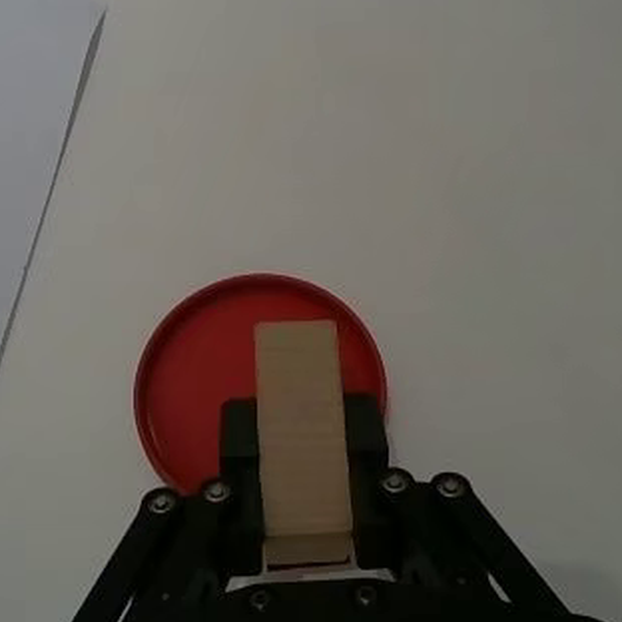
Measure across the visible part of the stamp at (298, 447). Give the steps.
Physical size ≈ 1.8 cm
Edges: (257, 449), (345, 446)
Size in the image = √((345 - 257)² + (449 - 446)²) = 88 px
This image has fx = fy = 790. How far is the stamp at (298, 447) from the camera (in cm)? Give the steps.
Distance from the camera = focal length × physical size / size in the image = 790 × 1.8 / 88 = 16.2 cm
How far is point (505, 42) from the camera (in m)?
0.262
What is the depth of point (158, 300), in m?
0.225
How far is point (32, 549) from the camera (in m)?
0.196
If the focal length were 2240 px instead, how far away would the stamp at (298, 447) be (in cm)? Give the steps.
Distance from the camera = focal length × physical size / size in the image = 2240 × 1.8 / 88 = 45.8 cm
